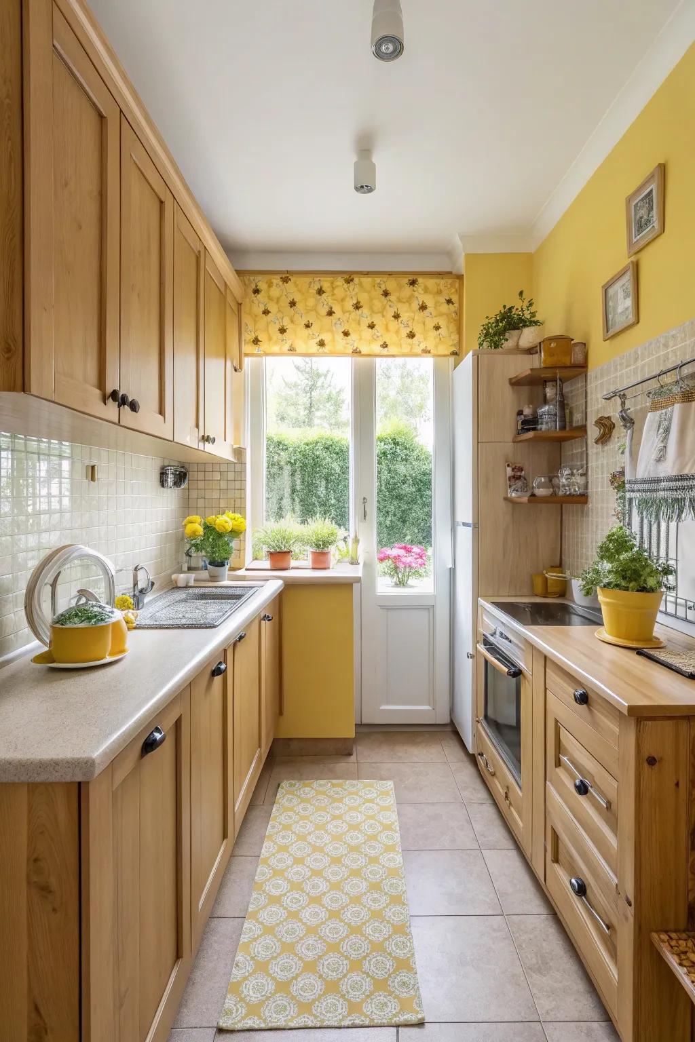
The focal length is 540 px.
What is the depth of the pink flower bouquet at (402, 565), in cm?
330.1
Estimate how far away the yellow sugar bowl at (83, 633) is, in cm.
132.2
